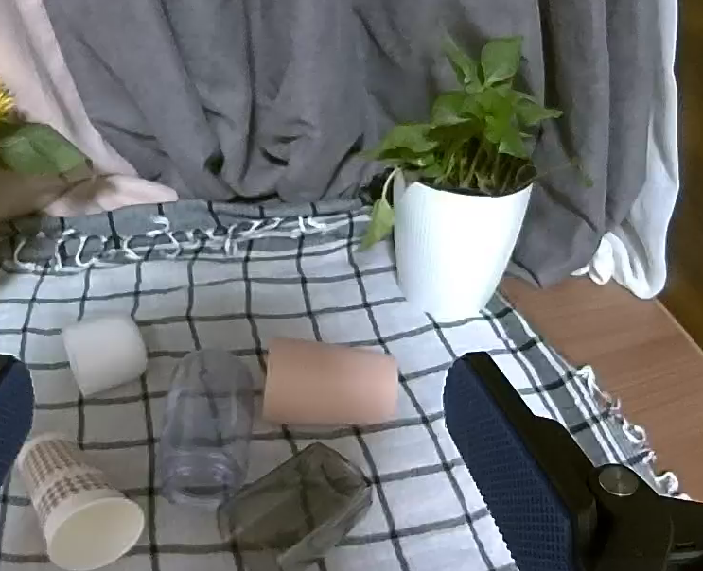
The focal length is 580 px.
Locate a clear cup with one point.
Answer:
(208, 423)

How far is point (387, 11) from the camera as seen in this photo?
0.59 meters

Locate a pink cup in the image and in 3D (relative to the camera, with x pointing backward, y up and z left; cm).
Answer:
[331,382], at (-45.7, -7.7, 1.4)

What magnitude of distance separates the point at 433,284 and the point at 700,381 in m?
0.32

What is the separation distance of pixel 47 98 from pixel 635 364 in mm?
699

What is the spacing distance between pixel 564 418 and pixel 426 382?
13.7cm

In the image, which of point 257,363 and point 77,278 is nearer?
point 257,363

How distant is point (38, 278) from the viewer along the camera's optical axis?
1.997 feet

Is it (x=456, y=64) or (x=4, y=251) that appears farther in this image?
(x=4, y=251)

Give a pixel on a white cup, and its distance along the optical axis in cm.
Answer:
[103, 354], 47.4 cm

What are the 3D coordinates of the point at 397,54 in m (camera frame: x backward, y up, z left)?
(-0.628, 0.259, -0.059)

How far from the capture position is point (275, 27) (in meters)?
0.55

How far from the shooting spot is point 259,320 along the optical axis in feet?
1.94

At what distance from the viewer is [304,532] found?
0.40 metres

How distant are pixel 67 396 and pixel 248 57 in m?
0.39

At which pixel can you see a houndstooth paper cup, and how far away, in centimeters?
(78,503), 32.8 centimeters

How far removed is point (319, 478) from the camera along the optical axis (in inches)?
16.52

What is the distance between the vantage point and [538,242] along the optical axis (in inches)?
25.76

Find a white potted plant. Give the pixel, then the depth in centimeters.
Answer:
(456, 214), 51.9 centimeters

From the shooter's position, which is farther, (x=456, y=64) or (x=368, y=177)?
(x=368, y=177)

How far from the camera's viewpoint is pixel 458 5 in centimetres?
53.6

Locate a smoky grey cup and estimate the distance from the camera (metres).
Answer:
(292, 508), 0.410 metres

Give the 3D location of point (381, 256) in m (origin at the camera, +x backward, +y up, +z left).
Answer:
(-0.689, 0.033, -0.036)
